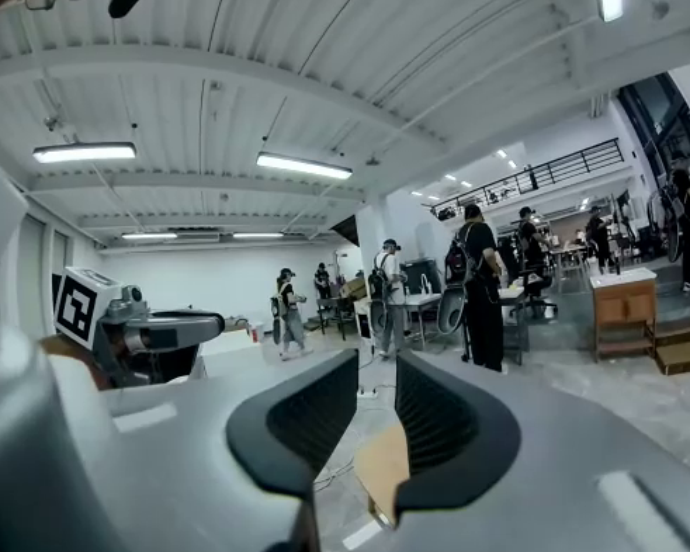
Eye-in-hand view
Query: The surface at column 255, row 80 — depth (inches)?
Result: ~45.6 inches
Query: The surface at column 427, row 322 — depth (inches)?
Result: ~132.5 inches
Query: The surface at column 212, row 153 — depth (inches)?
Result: ~85.7 inches
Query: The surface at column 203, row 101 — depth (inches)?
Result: ~54.1 inches
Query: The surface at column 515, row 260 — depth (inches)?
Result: ~98.7 inches
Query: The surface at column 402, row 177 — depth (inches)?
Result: ~123.1 inches
